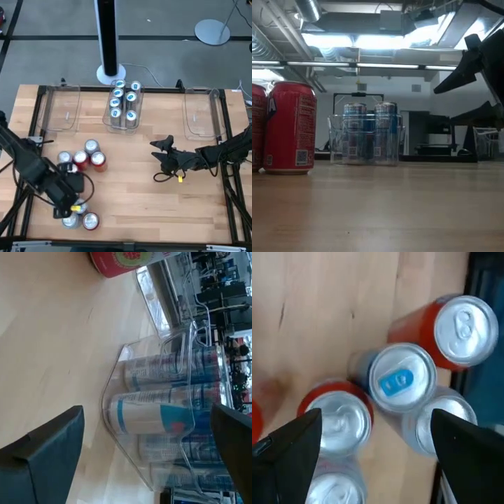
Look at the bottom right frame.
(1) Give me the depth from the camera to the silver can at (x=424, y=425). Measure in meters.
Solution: 0.190 meters
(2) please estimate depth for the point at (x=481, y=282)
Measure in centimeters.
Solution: 31.6 centimeters
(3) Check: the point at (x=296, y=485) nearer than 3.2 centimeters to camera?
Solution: Nope
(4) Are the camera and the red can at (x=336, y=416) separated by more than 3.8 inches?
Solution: Yep
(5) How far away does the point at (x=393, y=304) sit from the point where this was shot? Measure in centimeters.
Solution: 29.6 centimeters
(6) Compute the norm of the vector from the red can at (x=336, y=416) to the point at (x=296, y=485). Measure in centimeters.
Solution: 9.8 centimeters
